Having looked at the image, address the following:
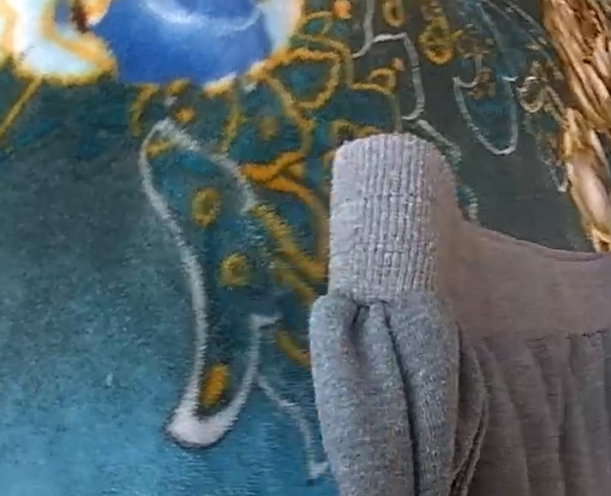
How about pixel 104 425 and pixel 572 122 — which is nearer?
pixel 104 425

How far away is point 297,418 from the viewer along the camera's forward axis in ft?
0.51

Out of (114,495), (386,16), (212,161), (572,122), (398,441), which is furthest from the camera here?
(572,122)

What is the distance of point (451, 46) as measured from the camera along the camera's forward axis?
10.34 inches

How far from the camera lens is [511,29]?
12.45 inches

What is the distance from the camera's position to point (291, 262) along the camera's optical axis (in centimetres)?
16.7

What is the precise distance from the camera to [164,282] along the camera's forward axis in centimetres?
14.1

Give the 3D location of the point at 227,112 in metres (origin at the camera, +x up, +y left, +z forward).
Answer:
(0.044, 0.025, 0.165)

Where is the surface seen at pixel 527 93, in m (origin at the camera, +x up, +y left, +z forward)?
(0.105, -0.136, 0.309)

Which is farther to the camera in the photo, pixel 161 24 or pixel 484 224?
pixel 484 224

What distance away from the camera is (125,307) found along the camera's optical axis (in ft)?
0.44

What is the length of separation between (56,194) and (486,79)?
0.24 metres

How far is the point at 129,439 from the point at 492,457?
0.389 ft

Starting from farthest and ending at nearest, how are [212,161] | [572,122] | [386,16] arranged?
1. [572,122]
2. [386,16]
3. [212,161]

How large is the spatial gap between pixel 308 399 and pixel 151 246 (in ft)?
0.22

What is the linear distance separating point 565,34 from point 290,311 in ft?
1.19

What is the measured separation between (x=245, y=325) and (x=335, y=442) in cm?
6.0

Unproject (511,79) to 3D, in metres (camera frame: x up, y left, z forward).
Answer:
(0.110, -0.121, 0.300)

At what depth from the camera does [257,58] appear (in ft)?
0.58

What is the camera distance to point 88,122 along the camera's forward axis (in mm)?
139

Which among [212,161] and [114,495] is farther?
[212,161]

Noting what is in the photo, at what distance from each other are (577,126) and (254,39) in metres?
0.28

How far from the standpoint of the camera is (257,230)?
0.16m
